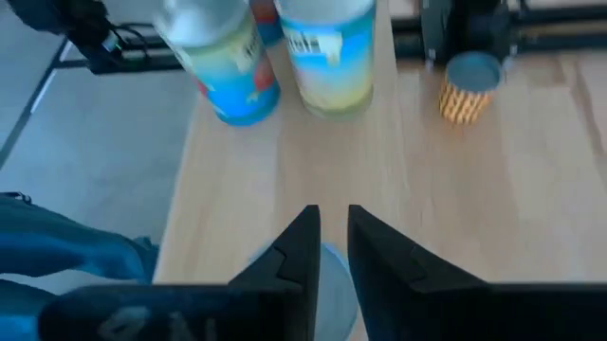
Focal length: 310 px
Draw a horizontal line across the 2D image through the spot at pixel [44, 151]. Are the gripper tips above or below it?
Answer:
below
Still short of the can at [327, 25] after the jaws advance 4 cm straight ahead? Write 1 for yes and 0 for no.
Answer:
1
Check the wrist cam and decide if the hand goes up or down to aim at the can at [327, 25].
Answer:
up
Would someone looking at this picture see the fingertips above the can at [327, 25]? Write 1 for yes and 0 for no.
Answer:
0
